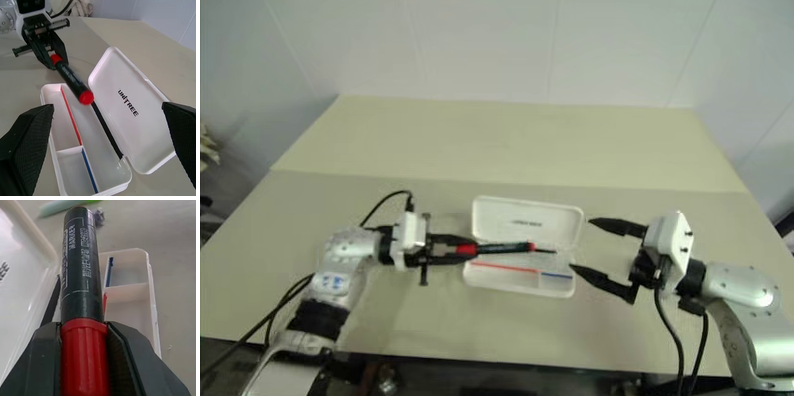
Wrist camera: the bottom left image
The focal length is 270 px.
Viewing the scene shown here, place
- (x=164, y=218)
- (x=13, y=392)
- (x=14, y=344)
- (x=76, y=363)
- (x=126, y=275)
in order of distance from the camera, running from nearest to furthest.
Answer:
(x=13, y=392) < (x=76, y=363) < (x=14, y=344) < (x=126, y=275) < (x=164, y=218)

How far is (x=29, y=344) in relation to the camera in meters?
0.07

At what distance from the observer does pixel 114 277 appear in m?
0.27

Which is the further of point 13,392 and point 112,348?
point 112,348

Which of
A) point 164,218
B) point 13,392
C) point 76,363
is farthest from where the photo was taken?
point 164,218

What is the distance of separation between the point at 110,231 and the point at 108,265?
10.7cm

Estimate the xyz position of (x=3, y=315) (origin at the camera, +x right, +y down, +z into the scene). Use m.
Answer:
(-0.067, 0.012, 0.180)

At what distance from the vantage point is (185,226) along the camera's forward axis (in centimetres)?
32.9

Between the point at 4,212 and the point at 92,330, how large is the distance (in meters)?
0.18

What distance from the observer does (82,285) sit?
0.11 meters

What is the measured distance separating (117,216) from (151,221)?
5.6 cm

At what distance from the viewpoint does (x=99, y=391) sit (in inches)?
3.00

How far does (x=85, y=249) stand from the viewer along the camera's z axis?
0.13 metres

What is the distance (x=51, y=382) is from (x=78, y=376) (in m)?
0.02

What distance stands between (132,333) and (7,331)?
120 mm

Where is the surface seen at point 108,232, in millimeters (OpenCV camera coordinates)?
(12, -84, 350)

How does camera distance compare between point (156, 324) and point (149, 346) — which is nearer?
point (149, 346)

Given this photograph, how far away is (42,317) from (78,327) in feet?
0.42

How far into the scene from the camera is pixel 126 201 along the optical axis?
1.416 feet

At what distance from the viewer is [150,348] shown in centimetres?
7.7

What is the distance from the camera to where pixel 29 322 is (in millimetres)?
200

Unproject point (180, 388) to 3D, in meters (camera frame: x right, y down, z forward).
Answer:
(0.020, 0.023, 0.067)

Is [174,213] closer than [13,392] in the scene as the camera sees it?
No
